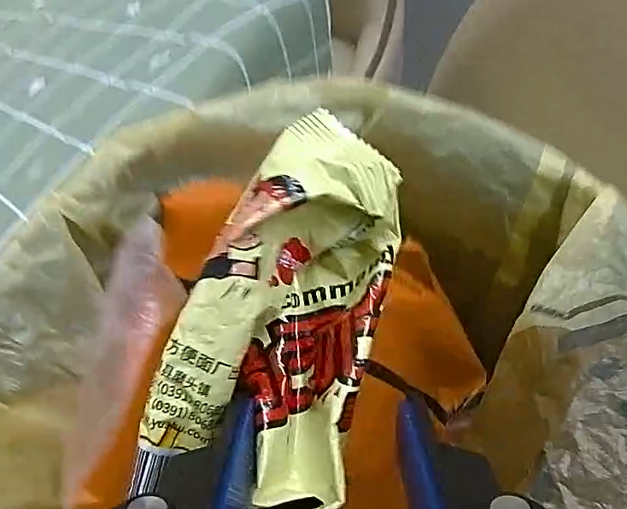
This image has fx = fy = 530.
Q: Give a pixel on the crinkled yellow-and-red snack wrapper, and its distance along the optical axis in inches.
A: (307, 303), 4.1 inches
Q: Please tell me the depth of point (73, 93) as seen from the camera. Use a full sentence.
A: In camera coordinates, point (73, 93) has a depth of 12.0 inches.
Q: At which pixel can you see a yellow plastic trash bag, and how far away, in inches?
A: (624, 260), 5.0 inches
